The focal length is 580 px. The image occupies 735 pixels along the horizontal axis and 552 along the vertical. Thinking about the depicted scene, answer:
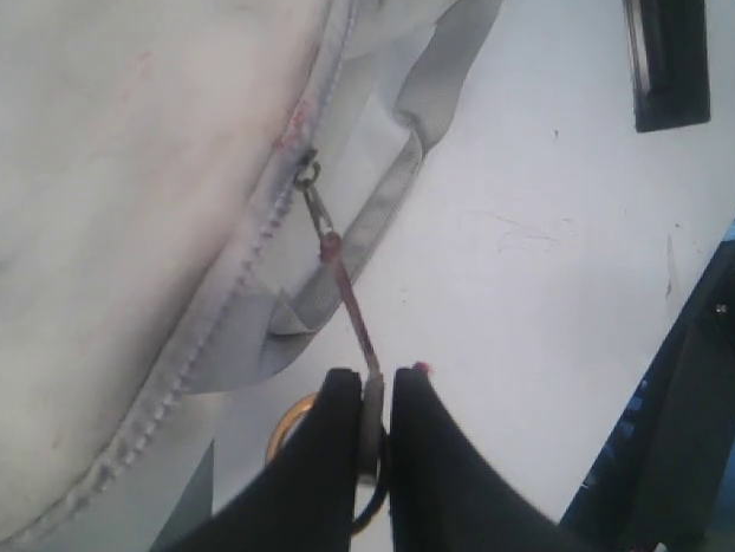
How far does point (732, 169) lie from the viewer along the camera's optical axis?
22.32 inches

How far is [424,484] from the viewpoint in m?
0.078

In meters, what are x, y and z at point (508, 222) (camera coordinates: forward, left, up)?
(0.398, -0.097, 0.037)

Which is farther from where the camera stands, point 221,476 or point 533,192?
point 533,192

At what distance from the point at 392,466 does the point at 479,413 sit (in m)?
0.286

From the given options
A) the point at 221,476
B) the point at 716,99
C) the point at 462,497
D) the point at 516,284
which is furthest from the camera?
the point at 716,99

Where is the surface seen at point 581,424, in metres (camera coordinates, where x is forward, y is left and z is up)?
(0.418, -0.152, -0.105)

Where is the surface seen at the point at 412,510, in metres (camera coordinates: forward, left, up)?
(0.071, -0.005, -0.028)

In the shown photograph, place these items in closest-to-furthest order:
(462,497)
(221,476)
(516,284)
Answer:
(462,497) < (221,476) < (516,284)

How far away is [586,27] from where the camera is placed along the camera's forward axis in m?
0.465

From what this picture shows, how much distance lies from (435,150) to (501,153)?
59mm

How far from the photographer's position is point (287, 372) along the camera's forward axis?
0.299 meters

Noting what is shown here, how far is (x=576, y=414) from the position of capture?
41.6cm

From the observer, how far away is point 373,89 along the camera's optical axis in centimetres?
33.8

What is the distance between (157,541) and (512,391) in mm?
225

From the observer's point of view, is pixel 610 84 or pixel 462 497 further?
pixel 610 84

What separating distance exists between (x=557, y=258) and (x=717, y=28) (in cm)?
35.7

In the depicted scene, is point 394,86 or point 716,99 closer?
point 394,86

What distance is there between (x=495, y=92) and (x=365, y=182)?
0.455 feet

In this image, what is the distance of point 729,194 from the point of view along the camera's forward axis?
0.559 m

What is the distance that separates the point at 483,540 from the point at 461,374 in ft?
0.986

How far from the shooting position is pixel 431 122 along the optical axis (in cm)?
36.0

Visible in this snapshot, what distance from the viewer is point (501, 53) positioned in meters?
0.410
